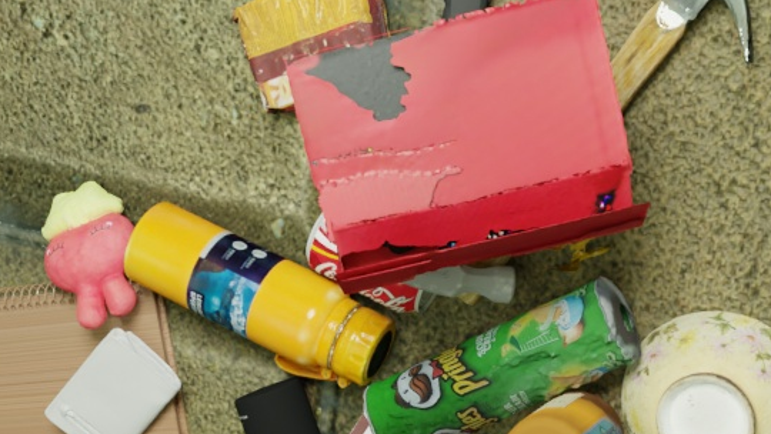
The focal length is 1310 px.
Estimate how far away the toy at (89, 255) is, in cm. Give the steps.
Opposite edges: (86, 181), (94, 329)
True span parallel to the image plane ≈ 13.2 cm
Span in the image = √((94 - 86)² + (329 - 181)²) = 148 px
Depth = focal length × true span / span in the image = 1310 × 13.2 / 148 = 116.8 cm
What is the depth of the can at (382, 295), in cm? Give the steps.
Opposite edges: (310, 230), (419, 312)
True span parallel to the image plane ≈ 11.1 cm
Span in the image = √((419 - 310)² + (312 - 230)²) = 136 px
Depth = focal length × true span / span in the image = 1310 × 11.1 / 136 = 106.9 cm
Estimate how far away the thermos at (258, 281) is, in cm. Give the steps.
Opposite edges: (136, 223), (381, 366)
True span parallel to the image plane ≈ 24.2 cm
Span in the image = √((381 - 136)² + (366 - 223)²) = 284 px
Depth = focal length × true span / span in the image = 1310 × 24.2 / 284 = 111.6 cm
